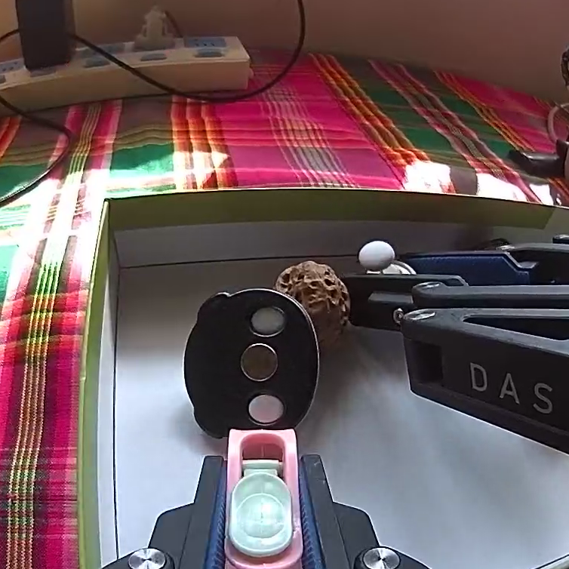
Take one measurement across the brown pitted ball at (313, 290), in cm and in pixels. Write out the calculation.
Actual size: about 2.6 cm
Opposite edges: (293, 265), (343, 328)
Size in pixels = sqrt((343 - 293)^2 + (328 - 265)^2) = 80 px
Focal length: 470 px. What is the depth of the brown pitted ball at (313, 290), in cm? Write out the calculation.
Distance from the camera = focal length * actual size / size in pixels = 470 * 2.6 / 80 = 15.3 cm
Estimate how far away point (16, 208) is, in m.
0.21
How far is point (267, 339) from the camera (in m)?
0.14
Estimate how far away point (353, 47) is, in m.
0.40
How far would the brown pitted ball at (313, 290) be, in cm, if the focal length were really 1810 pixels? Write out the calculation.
Distance from the camera = focal length * actual size / size in pixels = 1810 * 2.6 / 80 = 58.8 cm
